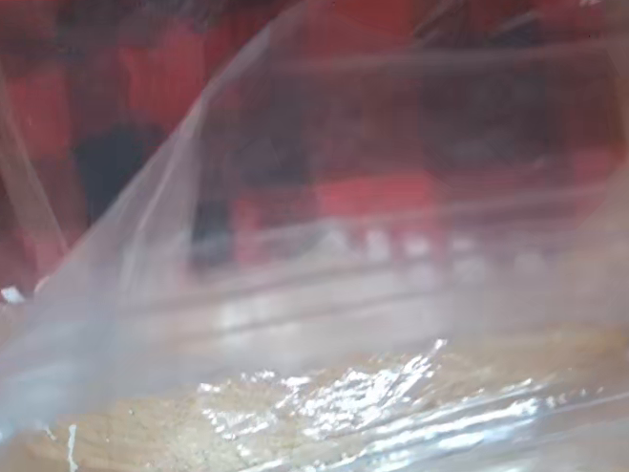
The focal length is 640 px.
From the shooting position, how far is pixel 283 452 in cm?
30.0

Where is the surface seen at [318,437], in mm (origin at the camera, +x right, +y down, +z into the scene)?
(-1, 82, 296)

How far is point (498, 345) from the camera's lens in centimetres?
27.5

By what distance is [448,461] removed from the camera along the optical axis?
0.28m

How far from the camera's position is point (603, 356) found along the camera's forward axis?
0.876 feet

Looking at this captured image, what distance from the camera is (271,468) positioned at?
303 millimetres

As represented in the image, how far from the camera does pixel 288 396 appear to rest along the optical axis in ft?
0.98

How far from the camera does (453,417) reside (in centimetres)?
28.1

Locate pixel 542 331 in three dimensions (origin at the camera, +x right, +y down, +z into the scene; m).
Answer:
(0.078, 0.032, 0.271)

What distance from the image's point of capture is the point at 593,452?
270 mm

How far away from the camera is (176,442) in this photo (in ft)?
1.03
